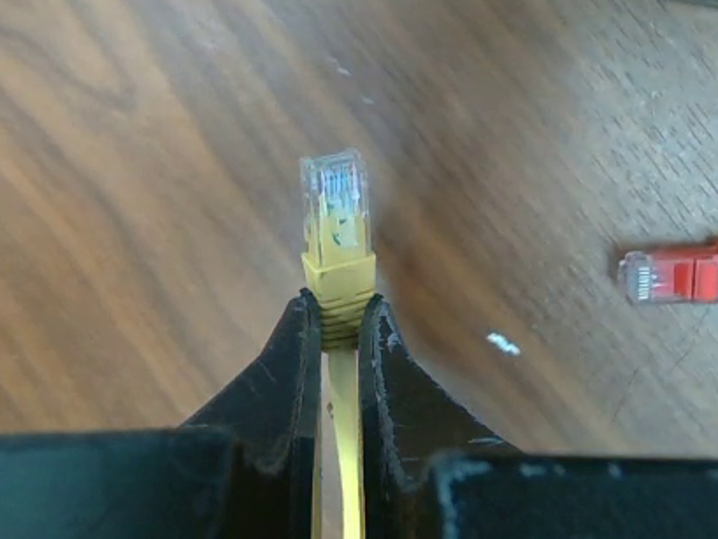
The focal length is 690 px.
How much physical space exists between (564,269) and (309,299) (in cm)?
7.3

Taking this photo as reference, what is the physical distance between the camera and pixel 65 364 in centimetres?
22.2

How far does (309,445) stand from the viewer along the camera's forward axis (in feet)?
0.254

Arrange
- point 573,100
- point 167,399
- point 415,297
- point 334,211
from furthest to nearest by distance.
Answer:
1. point 167,399
2. point 415,297
3. point 573,100
4. point 334,211

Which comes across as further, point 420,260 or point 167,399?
point 167,399

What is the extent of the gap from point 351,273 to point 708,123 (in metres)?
0.094

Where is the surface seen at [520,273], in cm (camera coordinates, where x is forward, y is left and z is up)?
(17.9, -4.2, -0.1)

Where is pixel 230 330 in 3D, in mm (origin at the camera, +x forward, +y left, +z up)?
(204, 38, -18)

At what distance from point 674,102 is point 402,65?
2.59 inches

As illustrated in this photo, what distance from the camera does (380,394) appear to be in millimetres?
92

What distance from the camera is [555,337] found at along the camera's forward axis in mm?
181

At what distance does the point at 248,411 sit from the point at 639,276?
11.6 centimetres

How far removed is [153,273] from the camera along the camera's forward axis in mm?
206

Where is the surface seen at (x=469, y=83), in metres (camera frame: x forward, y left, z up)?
(0.171, -0.028, 0.047)

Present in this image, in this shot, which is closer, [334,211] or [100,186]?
[334,211]

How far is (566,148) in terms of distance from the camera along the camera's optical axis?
0.169m

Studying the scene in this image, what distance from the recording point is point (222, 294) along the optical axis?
0.202 meters

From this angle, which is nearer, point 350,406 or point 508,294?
point 350,406

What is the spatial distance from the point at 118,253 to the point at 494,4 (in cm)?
12.8

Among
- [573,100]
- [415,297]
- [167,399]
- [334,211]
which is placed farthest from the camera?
[167,399]

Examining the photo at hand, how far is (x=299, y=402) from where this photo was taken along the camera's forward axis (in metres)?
0.090

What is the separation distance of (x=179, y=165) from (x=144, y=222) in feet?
0.069

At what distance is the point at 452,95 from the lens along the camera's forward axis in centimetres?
17.3
